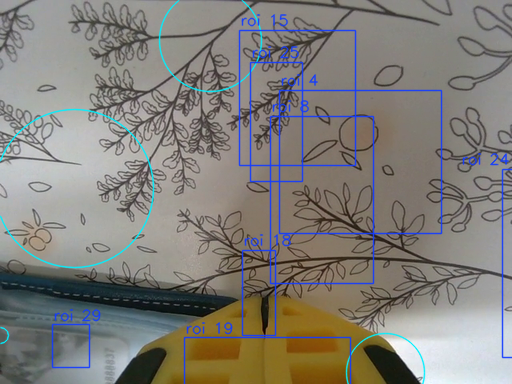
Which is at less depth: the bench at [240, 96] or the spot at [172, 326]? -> It looks like the bench at [240, 96] is nearer.
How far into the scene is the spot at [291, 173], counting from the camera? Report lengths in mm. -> Its depth is about 78 millimeters.
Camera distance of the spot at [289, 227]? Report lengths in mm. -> Around 83 millimeters.
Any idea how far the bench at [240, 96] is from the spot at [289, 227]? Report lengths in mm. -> 36 millimeters
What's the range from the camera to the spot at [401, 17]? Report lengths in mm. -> Looks like 65 millimeters.
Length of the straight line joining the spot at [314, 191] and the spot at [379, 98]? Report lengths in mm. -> I get 26 millimeters.
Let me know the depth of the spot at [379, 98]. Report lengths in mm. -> Estimated at 71 millimeters.
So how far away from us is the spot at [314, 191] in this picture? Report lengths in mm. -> About 79 millimeters from the camera.
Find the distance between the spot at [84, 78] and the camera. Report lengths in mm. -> It's about 76 millimeters away.
